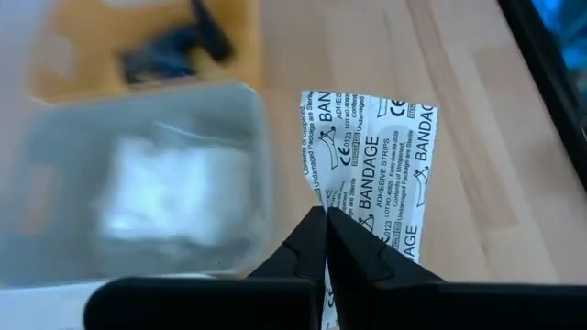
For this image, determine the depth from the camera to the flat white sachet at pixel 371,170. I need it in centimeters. 11.1 centimeters
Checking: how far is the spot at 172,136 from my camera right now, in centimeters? 25.2 centimeters
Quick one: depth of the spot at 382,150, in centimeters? 11.0 centimeters
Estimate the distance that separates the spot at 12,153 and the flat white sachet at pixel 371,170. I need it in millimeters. 406 millimeters
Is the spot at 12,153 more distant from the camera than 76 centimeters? No
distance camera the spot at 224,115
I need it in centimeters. 25.7 centimeters
